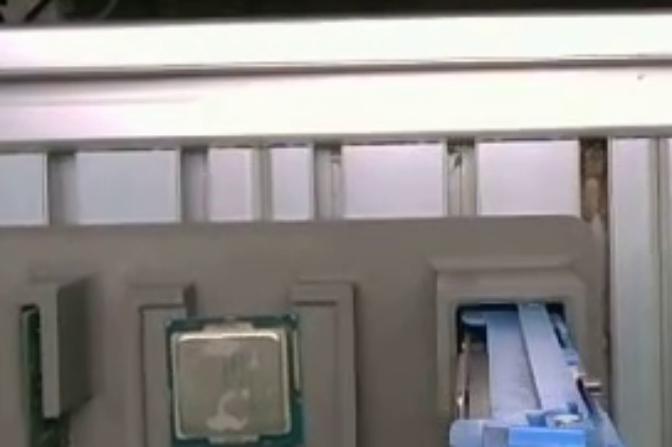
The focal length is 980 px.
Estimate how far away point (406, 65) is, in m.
0.29
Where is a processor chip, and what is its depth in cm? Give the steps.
Pixel: (235, 371)
Endpoints: (231, 319), (237, 443)
Apparent size = sqrt((237 - 231)^2 + (443 - 319)^2) = 124 px
Real size ≈ 3.5 cm
Depth = focal length * real size / apparent size = 980 * 3.5 / 124 = 27.7 cm
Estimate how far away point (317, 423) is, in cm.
27.7
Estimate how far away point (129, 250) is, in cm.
28.3
